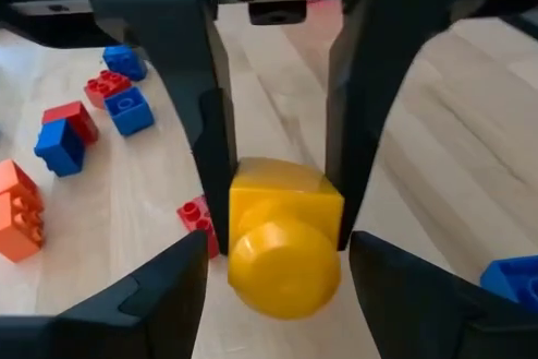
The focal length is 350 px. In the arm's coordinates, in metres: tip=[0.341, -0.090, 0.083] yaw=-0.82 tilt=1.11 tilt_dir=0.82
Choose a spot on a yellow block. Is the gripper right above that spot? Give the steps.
Yellow block: pixel (286, 201)
Spot straight below the gripper: (280, 251)
Gap right in the picture ≈ 0.004 m
Gap up in the picture ≈ 0.000 m
Picture right, in the arm's axes = (cos(yaw), sin(yaw)) = (cos(-0.82), sin(-0.82)) = (0.682, -0.731)
Picture up, in the arm's axes = (-sin(yaw), cos(yaw)) = (0.731, 0.682)
Move = gap right * picture right + gap up * picture up = 0.004 * (0.682, -0.731) + 0.000 * (0.731, 0.682) = (0.003, -0.003) m
Goal = tip + move = (0.341, -0.090) + (0.003, -0.003) = (0.344, -0.093) m
Distance to move = sqrt(0.003^2 + (-0.003)^2) = 0.004 m
Lined up (within 0.02 m)? 0.004 < 0.02, so yes
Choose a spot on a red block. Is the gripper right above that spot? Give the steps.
Red block: pixel (72, 110)
Spot straight below the gripper: (280, 251)
Gap right in the picture ≈ -0.161 m
Gap up in the picture ≈ 0.181 m
Picture right, in the arm's axes = (cos(yaw), sin(yaw)) = (cos(-0.82), sin(-0.82)) = (0.682, -0.731)
Picture up, in the arm's axes = (-sin(yaw), cos(yaw)) = (0.731, 0.682)
Move = gap right * picture right + gap up * picture up = -0.161 * (0.682, -0.731) + 0.181 * (0.731, 0.682) = (0.023, 0.241) m
Goal = tip + move = (0.341, -0.090) + (0.023, 0.241) = (0.364, 0.151) m
Distance to move = sqrt(0.023^2 + 0.241^2) = 0.242 m
Lined up (within 0.02 m)? 0.242 >= 0.02, so no
